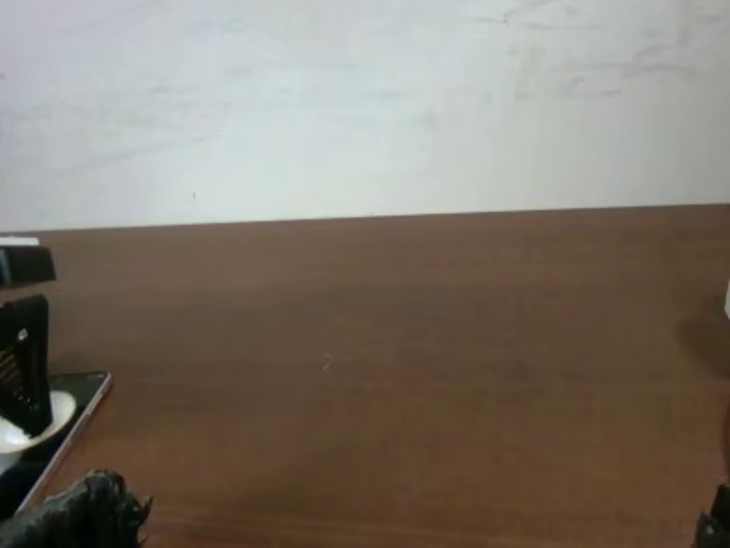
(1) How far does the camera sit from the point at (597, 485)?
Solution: 0.293 metres
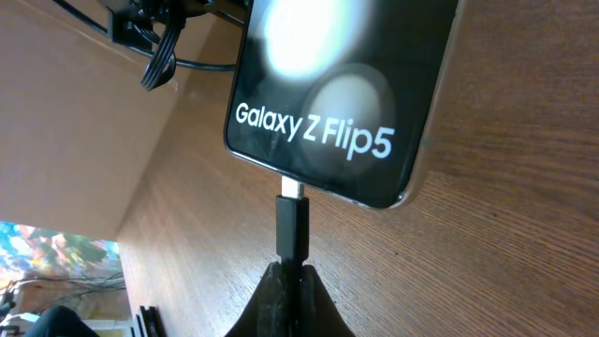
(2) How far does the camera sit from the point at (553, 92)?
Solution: 0.172 metres
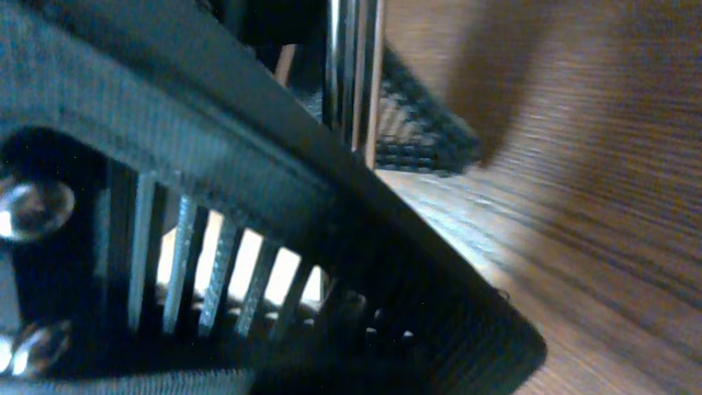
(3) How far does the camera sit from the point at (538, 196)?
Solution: 0.115 metres
